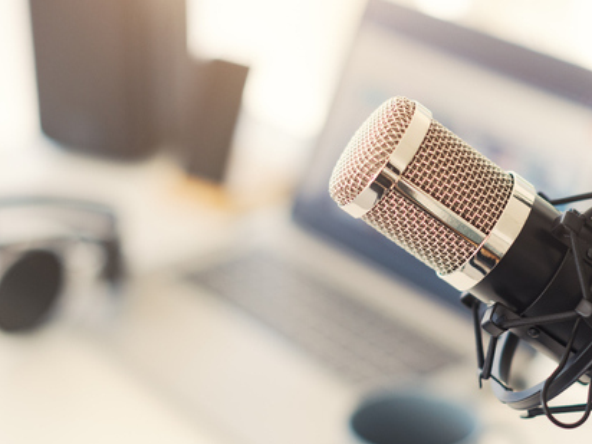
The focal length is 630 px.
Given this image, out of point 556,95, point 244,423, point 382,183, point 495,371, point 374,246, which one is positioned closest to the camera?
point 382,183

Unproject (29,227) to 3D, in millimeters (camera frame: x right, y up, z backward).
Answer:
(-329, -7, -823)

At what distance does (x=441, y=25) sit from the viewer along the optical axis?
2.41 feet

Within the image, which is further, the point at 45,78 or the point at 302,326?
the point at 45,78

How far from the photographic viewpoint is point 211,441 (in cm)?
55

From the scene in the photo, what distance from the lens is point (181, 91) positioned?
1.05 metres

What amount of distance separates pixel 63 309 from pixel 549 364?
521mm

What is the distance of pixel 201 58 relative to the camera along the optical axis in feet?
3.54

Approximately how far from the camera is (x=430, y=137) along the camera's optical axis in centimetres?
24

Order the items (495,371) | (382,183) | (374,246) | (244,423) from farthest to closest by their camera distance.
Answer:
(374,246) → (244,423) → (495,371) → (382,183)

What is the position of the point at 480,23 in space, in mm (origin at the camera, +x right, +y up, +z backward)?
(281, 302, -933)

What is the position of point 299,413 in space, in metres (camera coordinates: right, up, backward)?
(0.00, -0.17, -0.57)

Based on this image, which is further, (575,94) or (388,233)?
(575,94)

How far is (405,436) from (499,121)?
0.44 m

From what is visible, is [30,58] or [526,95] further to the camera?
[30,58]

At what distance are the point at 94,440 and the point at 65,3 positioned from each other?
0.60m

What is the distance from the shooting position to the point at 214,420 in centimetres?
56

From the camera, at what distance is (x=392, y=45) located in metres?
0.78

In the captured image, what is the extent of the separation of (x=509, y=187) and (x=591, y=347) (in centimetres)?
7

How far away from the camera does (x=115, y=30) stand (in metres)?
0.90

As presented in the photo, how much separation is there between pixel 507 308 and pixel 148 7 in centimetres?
81

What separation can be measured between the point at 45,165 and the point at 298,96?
436 millimetres

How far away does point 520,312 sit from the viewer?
0.25 metres
